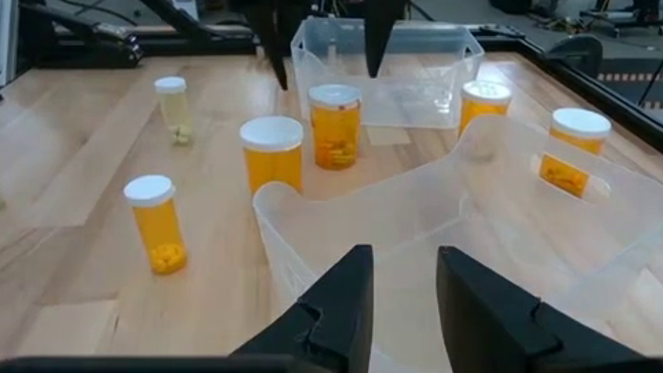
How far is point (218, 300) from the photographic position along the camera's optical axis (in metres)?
0.280

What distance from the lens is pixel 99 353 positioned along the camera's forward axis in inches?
9.82

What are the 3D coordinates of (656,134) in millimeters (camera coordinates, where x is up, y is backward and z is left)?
(56, -451, -350)

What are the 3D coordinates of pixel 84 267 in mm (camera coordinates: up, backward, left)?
(-54, -306, 161)

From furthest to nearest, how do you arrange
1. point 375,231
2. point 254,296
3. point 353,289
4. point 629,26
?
point 629,26 → point 375,231 → point 254,296 → point 353,289

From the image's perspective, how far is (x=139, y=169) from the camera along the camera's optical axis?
16.32 inches

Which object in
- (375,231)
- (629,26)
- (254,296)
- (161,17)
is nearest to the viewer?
(254,296)

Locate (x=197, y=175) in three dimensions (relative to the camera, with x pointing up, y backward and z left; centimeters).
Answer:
(1.0, -40.6, 11.7)

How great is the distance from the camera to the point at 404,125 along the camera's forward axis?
485 millimetres

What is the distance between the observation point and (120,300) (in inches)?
11.06

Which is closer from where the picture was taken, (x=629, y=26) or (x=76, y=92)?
(x=76, y=92)

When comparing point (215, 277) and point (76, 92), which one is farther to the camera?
point (76, 92)

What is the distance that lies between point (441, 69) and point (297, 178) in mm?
212

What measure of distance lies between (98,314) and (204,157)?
0.191m

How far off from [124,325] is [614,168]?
12.13 inches

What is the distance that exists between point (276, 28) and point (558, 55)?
0.502 m

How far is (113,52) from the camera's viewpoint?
2.065 ft

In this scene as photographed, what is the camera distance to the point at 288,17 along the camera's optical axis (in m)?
0.362

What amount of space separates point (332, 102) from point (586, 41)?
49.3 centimetres

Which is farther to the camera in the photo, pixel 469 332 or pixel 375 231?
pixel 375 231

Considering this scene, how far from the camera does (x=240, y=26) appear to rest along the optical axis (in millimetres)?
746

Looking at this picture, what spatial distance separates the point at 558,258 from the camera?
310mm

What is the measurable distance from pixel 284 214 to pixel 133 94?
0.396m
